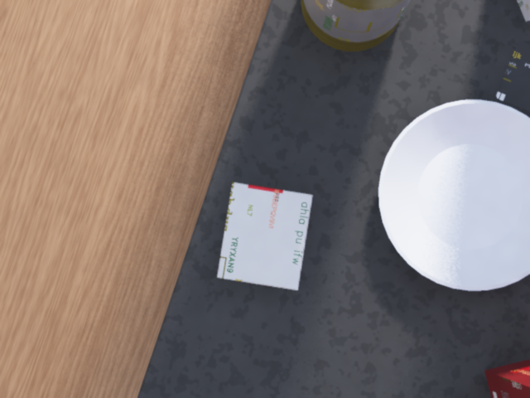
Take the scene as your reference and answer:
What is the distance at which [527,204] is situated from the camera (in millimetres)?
1017

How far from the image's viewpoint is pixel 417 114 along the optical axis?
102.9 cm

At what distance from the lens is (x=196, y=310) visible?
40.00 inches

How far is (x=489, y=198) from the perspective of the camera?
1020mm

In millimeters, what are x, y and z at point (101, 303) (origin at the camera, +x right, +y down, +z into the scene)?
(-249, 160, 1836)

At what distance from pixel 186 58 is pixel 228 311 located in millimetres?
908

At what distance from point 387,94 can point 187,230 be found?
855 millimetres

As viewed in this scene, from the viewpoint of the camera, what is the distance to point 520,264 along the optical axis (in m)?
1.000

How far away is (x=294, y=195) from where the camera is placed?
994 millimetres

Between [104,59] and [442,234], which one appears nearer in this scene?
[442,234]

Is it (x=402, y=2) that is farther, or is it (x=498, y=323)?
(x=498, y=323)

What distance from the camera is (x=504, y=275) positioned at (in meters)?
0.998

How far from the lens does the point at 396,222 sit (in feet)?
3.291

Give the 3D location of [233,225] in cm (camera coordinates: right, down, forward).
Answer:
(-2.6, 2.2, 99.2)

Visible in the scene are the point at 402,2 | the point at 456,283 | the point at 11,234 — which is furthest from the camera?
the point at 11,234

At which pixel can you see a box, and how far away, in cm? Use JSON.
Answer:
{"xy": [265, 236], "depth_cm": 99.1}

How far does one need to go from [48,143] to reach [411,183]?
95.6 cm

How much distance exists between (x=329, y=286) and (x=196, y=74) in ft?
2.951
